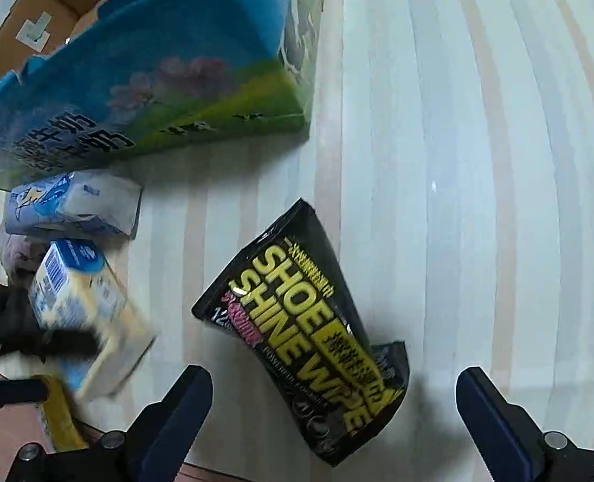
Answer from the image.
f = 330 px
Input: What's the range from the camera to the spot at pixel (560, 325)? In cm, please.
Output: ~12.0 cm
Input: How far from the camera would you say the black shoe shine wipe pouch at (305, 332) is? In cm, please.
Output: ~13.1 cm
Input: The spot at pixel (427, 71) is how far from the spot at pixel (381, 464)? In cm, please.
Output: ~20.7 cm
